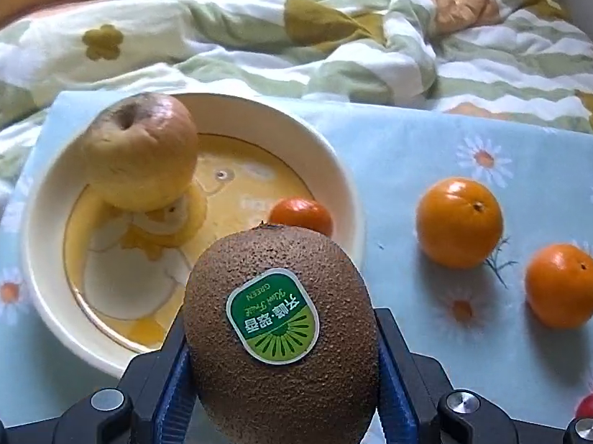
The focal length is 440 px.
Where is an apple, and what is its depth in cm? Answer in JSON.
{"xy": [143, 150], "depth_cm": 22.5}
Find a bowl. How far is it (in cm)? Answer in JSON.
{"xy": [42, 269], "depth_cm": 21.9}
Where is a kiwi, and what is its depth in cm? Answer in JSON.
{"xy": [283, 340], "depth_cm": 9.1}
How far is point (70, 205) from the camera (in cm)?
26.3
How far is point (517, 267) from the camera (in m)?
0.283
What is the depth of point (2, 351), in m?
0.211
